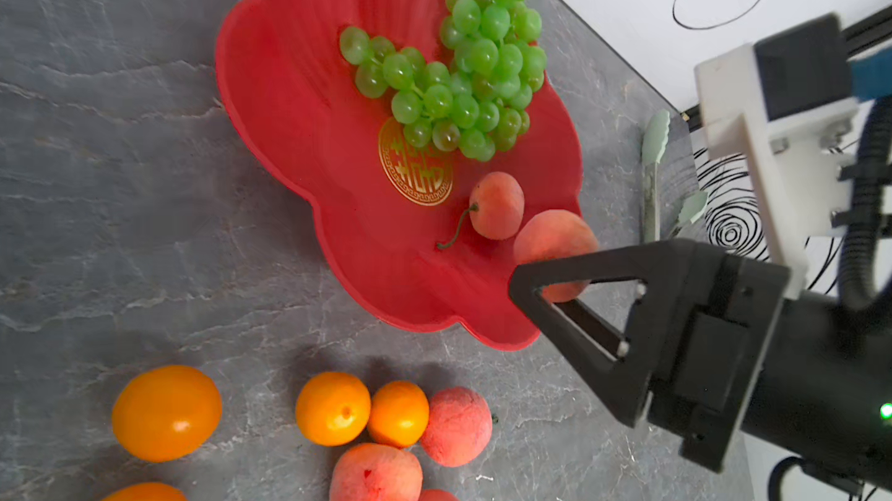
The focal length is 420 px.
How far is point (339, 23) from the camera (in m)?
0.242
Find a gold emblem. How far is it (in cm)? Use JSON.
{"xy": [416, 170], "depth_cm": 27.8}
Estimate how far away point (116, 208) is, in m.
0.168
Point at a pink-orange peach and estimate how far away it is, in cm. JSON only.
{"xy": [552, 233], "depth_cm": 19.6}
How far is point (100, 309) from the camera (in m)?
0.159
